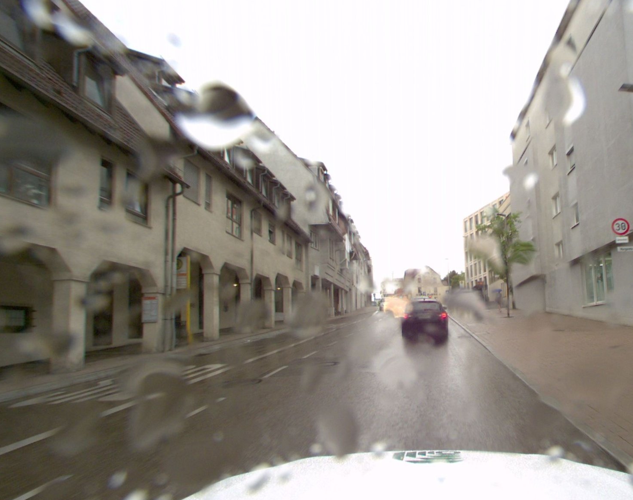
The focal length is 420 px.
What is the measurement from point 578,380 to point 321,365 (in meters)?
5.73

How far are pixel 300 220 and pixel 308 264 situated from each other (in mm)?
3508

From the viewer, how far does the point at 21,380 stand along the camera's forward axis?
1104cm

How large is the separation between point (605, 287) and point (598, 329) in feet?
12.9

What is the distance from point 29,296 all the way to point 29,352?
1617 mm

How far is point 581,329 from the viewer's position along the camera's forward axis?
1311cm

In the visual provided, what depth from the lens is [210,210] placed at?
19.4 meters

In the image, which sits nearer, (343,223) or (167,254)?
(167,254)

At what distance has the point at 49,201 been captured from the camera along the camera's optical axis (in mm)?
11898

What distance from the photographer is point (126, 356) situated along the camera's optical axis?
14754mm

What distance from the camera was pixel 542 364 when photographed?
7.87 metres

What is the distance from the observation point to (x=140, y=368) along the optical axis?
512 inches

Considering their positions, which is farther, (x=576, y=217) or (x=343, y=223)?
(x=343, y=223)

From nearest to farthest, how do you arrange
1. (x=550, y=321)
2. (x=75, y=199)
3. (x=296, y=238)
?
1. (x=75, y=199)
2. (x=550, y=321)
3. (x=296, y=238)

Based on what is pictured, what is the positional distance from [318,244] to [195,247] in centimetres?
1851

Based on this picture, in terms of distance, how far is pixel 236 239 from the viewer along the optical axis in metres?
21.6

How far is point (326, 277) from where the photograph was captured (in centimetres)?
3597

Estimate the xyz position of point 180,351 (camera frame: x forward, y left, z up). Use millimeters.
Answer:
(15458, 4366, -3456)

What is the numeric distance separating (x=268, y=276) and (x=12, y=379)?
48.9ft

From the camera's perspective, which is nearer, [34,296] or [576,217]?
[34,296]

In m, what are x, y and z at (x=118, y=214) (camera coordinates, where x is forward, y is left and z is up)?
(13.93, 5.39, 0.90)

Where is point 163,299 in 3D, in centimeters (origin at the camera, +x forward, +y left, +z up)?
(1562, 487, -172)

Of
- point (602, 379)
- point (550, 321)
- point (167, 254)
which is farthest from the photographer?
point (550, 321)
